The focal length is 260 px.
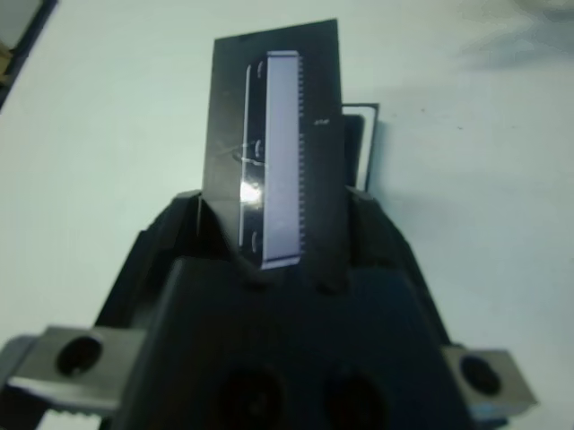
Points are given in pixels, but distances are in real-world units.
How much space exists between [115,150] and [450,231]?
0.36m

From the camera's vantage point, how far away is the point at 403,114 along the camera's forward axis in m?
0.22

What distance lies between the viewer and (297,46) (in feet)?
0.35

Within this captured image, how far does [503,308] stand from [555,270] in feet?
0.14

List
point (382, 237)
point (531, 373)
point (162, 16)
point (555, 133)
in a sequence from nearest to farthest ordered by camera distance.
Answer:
point (382, 237)
point (531, 373)
point (555, 133)
point (162, 16)

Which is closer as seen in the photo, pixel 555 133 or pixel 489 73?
pixel 555 133

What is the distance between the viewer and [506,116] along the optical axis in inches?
7.71

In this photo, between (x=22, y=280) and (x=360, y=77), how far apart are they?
45.1 cm

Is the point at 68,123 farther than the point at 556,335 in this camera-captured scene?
Yes

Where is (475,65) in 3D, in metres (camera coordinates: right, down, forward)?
(0.167, -0.123, 0.212)

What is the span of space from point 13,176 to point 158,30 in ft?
0.98

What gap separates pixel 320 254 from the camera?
88 millimetres

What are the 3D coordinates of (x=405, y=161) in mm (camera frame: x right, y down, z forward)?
(108, -44, 212)

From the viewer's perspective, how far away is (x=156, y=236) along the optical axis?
82 mm

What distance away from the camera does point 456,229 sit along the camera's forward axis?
189 millimetres

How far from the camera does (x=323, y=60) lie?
0.10 meters

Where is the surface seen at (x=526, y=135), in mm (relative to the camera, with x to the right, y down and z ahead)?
(186, -59, 188)

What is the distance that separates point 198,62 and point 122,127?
125 millimetres

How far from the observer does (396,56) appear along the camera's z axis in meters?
0.24

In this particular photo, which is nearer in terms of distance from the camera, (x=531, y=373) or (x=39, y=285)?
(x=531, y=373)

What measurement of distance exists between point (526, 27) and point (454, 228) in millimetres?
184

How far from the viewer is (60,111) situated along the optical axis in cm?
38.6

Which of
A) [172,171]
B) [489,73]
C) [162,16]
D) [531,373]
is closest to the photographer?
[531,373]
